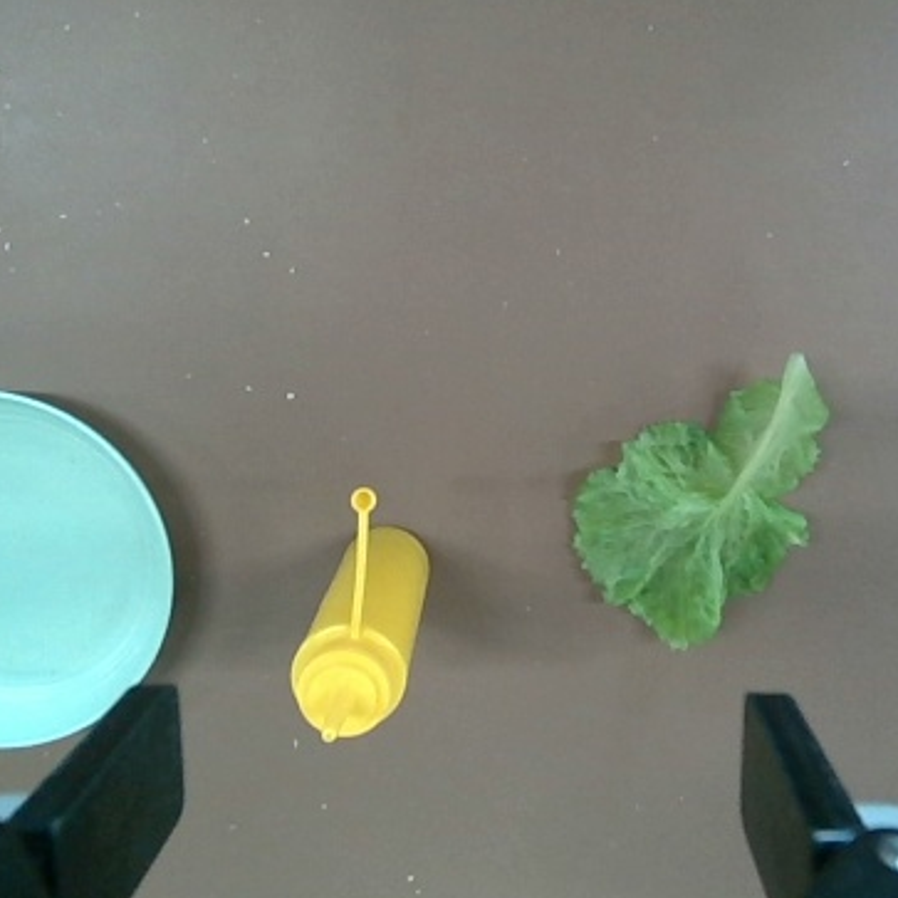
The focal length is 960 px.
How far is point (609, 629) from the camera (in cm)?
54.4
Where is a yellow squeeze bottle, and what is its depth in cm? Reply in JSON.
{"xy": [354, 659], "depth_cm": 38.6}
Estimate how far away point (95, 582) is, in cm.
52.6
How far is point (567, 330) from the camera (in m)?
0.52
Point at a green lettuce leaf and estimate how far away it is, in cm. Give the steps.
Position in the image: (688, 528)
Edges: (604, 596), (824, 405)
Span in the image = sqrt((824 - 604)^2 + (596 - 405)^2) = 291 px
Actual span ≈ 16.0 cm
Depth = focal length * actual span / span in the image = 960 * 16.0 / 291 = 52.8 cm
